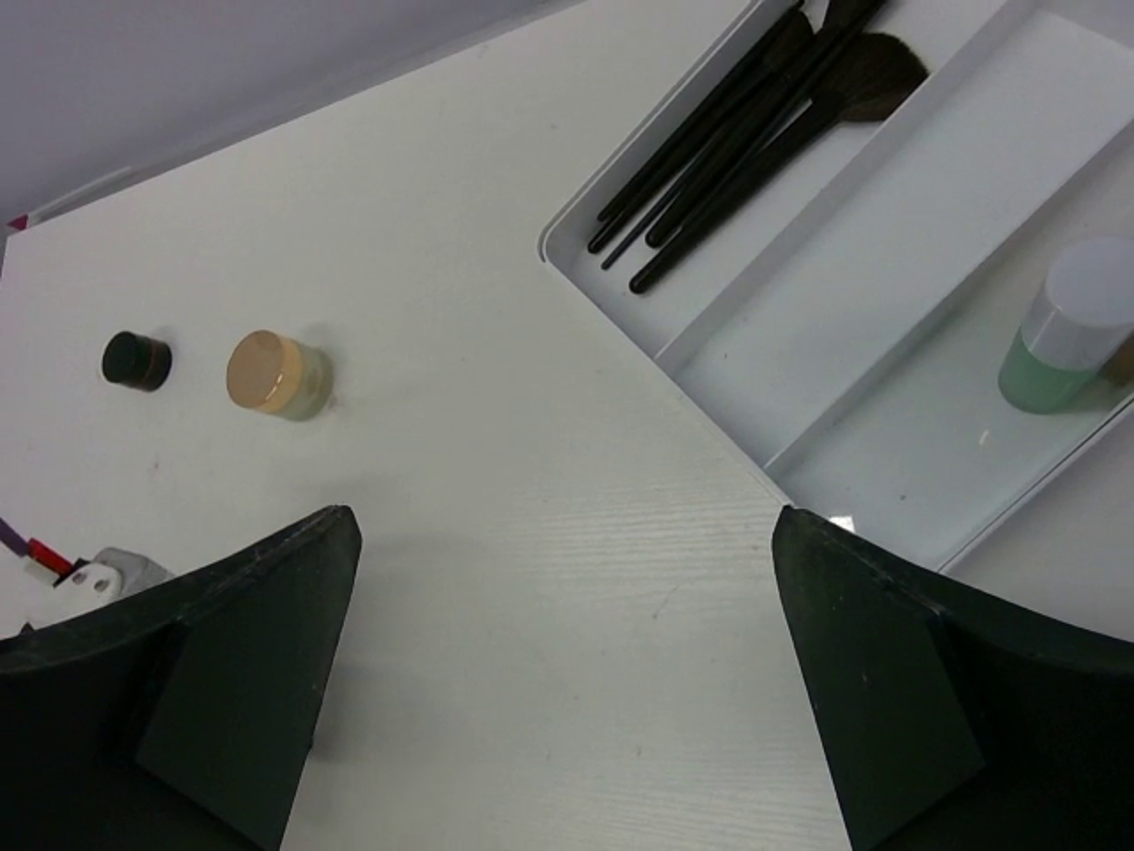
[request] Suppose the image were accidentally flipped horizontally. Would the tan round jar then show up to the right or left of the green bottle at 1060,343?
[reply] right
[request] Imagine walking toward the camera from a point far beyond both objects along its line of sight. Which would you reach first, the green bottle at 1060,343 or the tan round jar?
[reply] the tan round jar
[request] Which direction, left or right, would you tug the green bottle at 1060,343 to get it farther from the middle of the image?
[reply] right
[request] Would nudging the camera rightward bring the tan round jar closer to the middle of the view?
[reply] no
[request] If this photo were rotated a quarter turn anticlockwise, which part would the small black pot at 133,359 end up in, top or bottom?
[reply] bottom
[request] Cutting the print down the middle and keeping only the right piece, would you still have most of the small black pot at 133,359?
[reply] no
